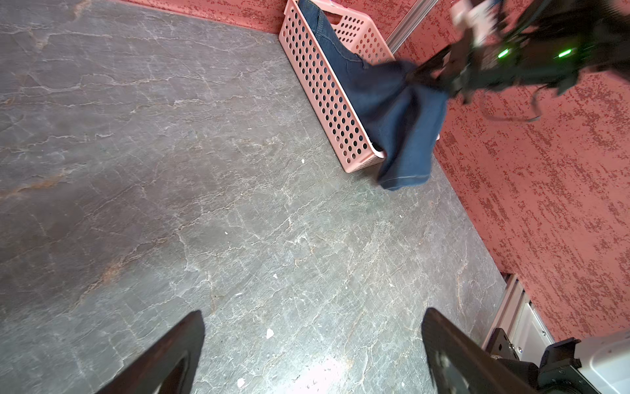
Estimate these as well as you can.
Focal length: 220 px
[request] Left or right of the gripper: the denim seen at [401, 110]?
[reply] Right, as far as I can tell.
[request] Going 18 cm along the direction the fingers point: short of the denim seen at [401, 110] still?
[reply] Yes
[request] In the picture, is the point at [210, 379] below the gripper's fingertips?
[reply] Yes.
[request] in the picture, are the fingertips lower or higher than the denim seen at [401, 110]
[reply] In the picture, the fingertips appear lower than the denim seen at [401, 110].
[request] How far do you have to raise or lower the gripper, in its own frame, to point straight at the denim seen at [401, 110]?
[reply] You'd move 3.8 cm up.
